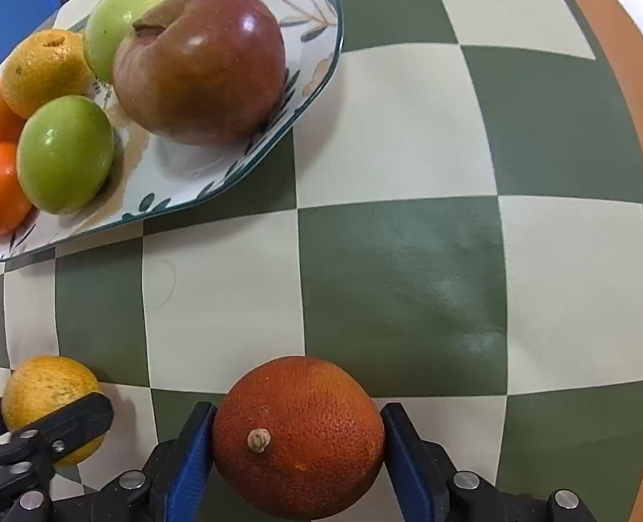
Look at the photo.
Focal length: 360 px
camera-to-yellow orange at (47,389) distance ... 4 inches
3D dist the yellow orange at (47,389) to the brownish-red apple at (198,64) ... 5 inches
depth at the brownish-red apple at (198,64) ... 4 inches
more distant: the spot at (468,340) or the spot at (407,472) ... The spot at (468,340)
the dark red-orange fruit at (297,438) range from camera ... 3 inches
